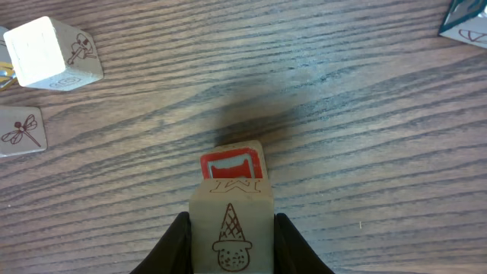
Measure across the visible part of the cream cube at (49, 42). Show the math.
Actual span ≈ 4.4 cm
Edges: (41, 17), (66, 91)
Span in pixels = √((66 - 41)² + (91 - 17)²) = 78 px
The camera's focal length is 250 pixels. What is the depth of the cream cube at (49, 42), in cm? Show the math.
Depth = focal length × actual span / span in pixels = 250 × 4.4 / 78 = 14.1 cm
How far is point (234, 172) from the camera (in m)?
0.12
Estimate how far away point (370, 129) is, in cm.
14.0
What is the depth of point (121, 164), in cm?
16.3
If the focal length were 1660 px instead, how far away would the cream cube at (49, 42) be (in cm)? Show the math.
Depth = focal length × actual span / span in pixels = 1660 × 4.4 / 78 = 93.6 cm
